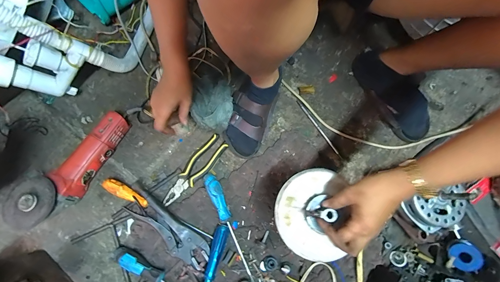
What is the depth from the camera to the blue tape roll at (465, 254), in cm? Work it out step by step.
Edges: (448, 256), (483, 256)
Real span parallel to the image plane: about 7.3 cm
Span in pixels = 483 - 448 = 35 px
Focal length: about 240 px
Depth = focal length * real span / span in pixels = 240 * 7.3 / 35 = 50.1 cm
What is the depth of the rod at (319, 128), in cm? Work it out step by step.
Edges: (297, 100), (341, 159)
Real span parallel to the image plane: about 18.4 cm
Span in pixels = sqrt((341 - 297)^2 + (159 - 100)^2) = 74 px
Depth = focal length * real span / span in pixels = 240 * 18.4 / 74 = 59.7 cm
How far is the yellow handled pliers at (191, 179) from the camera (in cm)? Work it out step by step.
Edges: (162, 202), (224, 142)
Real span parallel to the image plane: about 20.2 cm
Span in pixels = sqrt((224 - 162)^2 + (202 - 142)^2) = 86 px
Depth = focal length * real span / span in pixels = 240 * 20.2 / 86 = 56.4 cm
